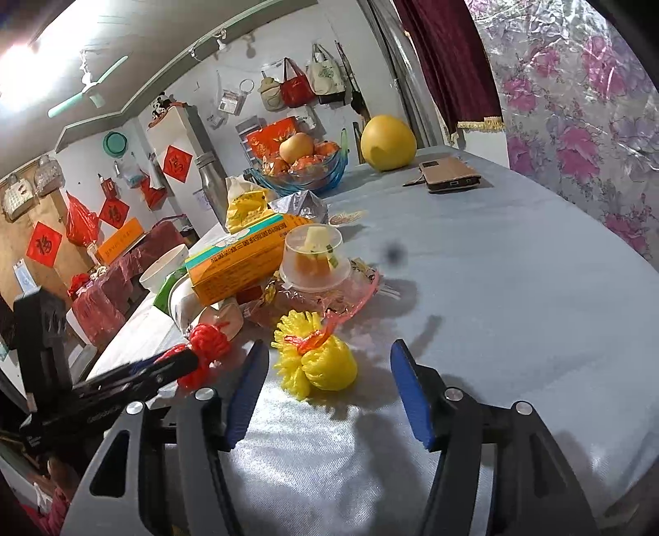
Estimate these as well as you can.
From the viewpoint of this photo, pixel (188,116) is 187.0 cm away.
Subtracting the depth of pixel (395,147) from that of pixel (174,228) gives 127.3 cm.
By my estimate, pixel (282,127) is 183.7 cm from the camera.
Given pixel (364,134) and pixel (360,344), the farther one from the lens is pixel (364,134).
The distance between the lens and pixel (324,301) is 18.7 cm.
The segment joining pixel (360,344) and pixel (324,301) has a length of 4.1 cm.
